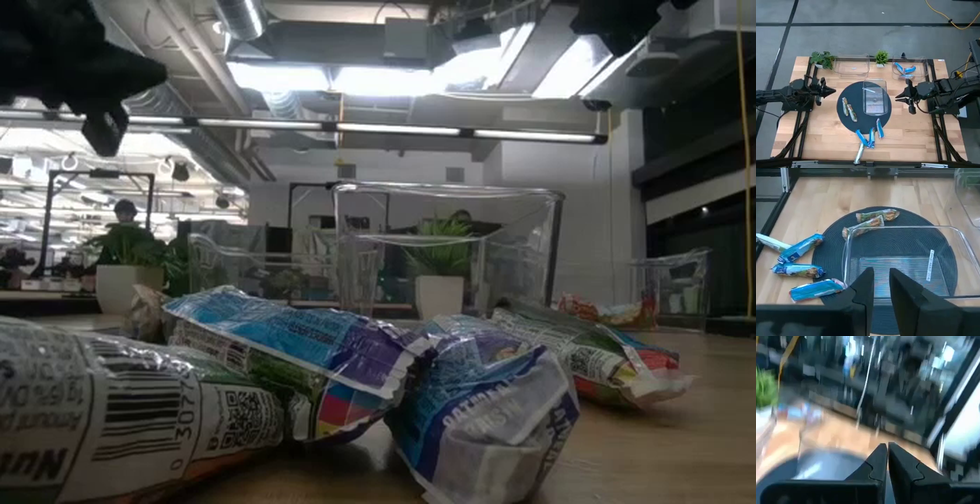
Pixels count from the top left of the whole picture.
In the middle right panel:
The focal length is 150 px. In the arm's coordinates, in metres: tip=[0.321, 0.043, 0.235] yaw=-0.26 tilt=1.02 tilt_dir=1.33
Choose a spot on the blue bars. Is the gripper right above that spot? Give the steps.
Blue bars: at (802, 247)
Where the gripper would land: (875, 334)
Error right in the picture ≈ -0.185 m
Error up in the picture ≈ 0.195 m
Picture right, in the arm's axes = (cos(yaw), sin(yaw)) = (cos(-0.26), sin(-0.26)) = (0.966, -0.257)
Picture up, in the arm's axes = (-sin(yaw), cos(yaw)) = (0.257, 0.966)
Move = error right × picture right + error up × picture up = -0.185 × (0.966, -0.257) + 0.195 × (0.257, 0.966) = (-0.129, 0.236) m
New position = tip + move = (0.321, 0.043) + (-0.129, 0.236) = (0.192, 0.279) m
Distance to move = √((-0.129)² + 0.236²) = 0.269 m
Lined up (within 0.02 m)? 0.269 ≥ 0.02, so no
